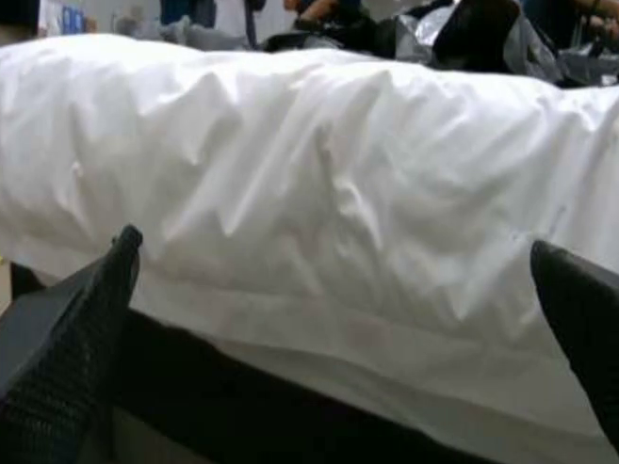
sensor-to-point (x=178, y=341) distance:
52.5 centimeters
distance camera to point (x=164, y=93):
45.3 centimeters
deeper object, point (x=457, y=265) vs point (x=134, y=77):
Point (x=134, y=77)
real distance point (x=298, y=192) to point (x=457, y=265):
13.5 centimeters
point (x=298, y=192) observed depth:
38.1 centimeters
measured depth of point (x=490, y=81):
36.2 centimeters
